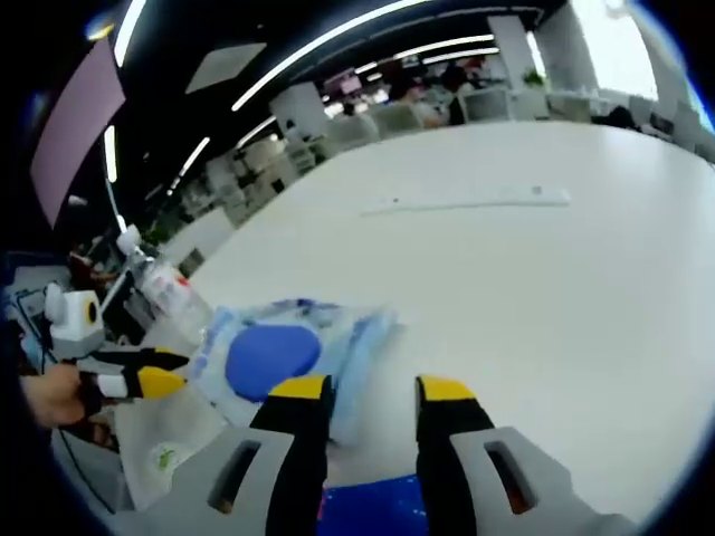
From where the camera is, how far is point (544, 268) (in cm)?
15.2

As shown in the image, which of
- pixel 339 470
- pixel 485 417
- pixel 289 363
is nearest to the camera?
pixel 485 417

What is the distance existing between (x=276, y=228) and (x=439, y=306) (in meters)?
0.399

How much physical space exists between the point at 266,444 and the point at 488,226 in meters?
0.246

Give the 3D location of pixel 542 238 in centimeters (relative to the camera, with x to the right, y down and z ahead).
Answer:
(16.0, -3.2, 17.5)

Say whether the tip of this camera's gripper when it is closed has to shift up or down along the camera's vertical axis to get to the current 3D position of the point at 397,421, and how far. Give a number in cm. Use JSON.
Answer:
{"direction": "down", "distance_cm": 3.0}

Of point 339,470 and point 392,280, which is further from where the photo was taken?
point 392,280

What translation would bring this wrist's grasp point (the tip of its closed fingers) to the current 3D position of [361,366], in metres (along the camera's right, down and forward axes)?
(-0.016, 0.003, 0.011)

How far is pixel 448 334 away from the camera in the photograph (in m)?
0.149

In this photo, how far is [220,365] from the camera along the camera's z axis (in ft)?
0.634

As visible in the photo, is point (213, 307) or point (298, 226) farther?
point (298, 226)

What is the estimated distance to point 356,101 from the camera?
265.2 cm

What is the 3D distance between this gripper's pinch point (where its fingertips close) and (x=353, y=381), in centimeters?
2.4

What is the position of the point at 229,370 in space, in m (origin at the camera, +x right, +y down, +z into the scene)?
(-0.127, 0.089, 0.176)

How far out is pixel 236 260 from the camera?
16.67 inches

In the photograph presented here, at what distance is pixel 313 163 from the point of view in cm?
365.9

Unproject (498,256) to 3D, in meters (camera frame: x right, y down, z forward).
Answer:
(0.112, -0.014, 0.183)

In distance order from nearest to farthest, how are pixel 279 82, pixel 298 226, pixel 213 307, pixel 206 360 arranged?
pixel 206 360 → pixel 213 307 → pixel 298 226 → pixel 279 82

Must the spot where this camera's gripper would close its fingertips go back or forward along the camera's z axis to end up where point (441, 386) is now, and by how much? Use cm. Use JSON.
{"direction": "back", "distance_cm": 3.4}

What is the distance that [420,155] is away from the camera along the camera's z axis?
49.5cm

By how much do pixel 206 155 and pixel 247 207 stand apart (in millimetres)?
1673

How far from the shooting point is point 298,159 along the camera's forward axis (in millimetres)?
3700

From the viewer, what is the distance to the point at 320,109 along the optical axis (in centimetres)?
423.7

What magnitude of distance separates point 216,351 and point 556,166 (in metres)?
0.528

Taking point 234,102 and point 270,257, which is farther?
point 234,102

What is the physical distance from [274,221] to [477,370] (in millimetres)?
514

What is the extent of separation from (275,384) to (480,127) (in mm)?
791
